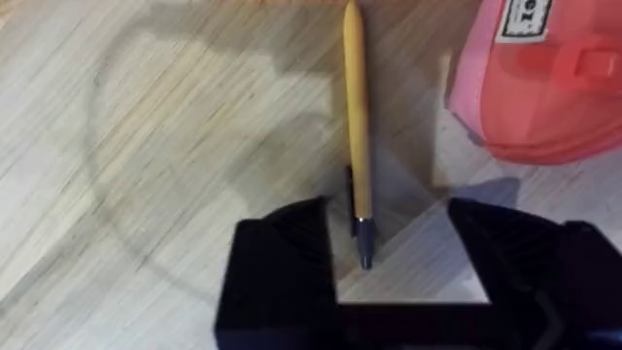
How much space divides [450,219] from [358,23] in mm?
121

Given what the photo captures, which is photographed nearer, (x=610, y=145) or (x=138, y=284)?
(x=610, y=145)

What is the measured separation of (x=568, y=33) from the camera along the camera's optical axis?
12.8cm

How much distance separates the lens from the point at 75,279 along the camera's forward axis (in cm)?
22.2

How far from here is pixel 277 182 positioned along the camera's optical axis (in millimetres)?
206

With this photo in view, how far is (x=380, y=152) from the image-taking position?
0.20 metres

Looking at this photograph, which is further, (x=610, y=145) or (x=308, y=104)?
(x=308, y=104)

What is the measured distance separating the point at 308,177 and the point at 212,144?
5.8 cm

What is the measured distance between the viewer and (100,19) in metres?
0.18

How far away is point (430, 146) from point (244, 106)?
10.6 centimetres

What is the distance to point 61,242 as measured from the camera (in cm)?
21.5

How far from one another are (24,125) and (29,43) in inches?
1.75

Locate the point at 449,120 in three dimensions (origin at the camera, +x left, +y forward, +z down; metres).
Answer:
(-0.078, 0.196, -0.032)

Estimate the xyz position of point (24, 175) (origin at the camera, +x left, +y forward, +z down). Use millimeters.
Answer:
(163, 204, -2)

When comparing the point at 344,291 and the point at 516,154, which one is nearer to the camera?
the point at 516,154

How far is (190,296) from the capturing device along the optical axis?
226 mm

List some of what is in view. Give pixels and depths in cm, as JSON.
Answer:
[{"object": "yellow pen", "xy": [357, 126], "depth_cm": 18.9}]

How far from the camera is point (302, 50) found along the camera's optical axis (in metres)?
0.19
